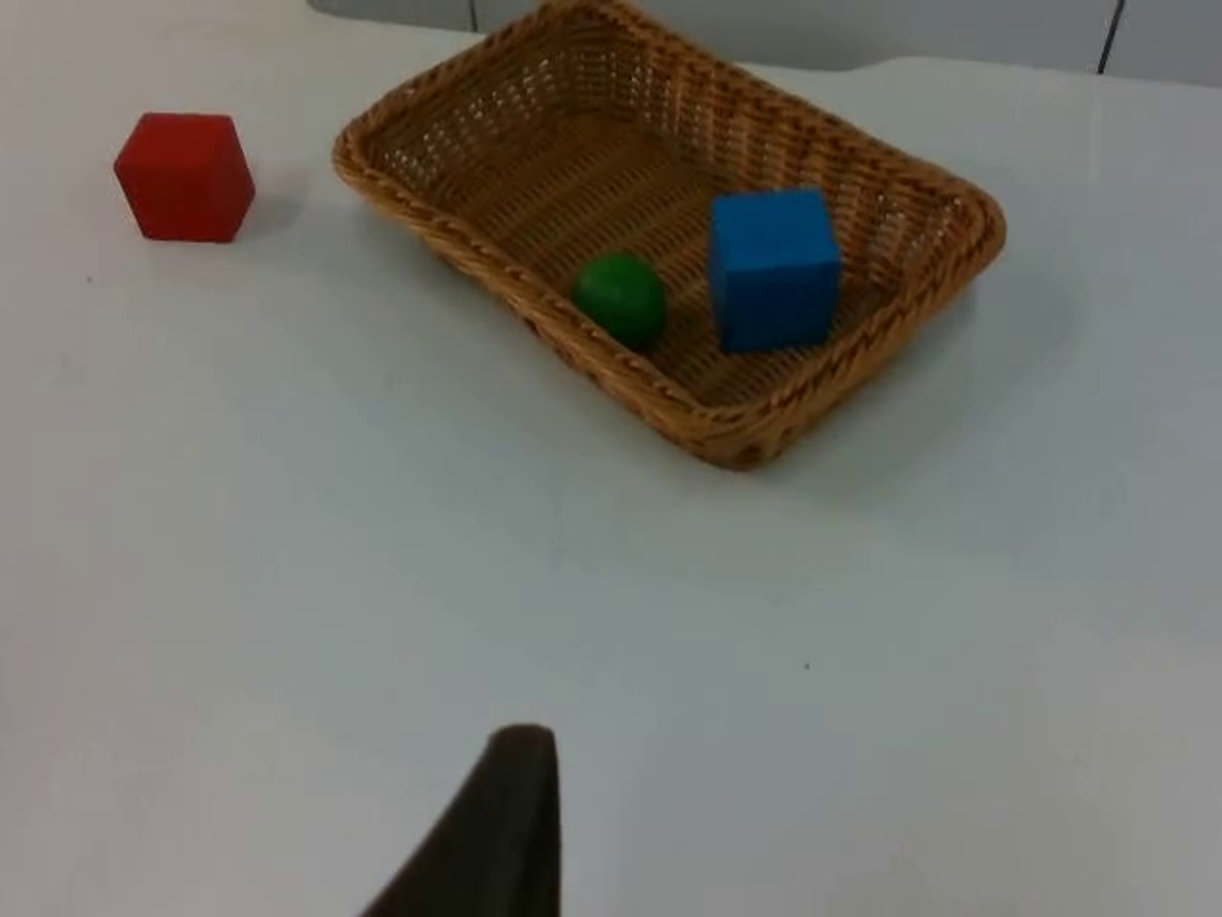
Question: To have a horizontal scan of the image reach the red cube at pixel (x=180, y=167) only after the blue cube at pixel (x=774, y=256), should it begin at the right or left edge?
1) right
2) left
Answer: 1

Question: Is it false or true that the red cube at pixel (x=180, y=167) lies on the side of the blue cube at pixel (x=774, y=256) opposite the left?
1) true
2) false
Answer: 2

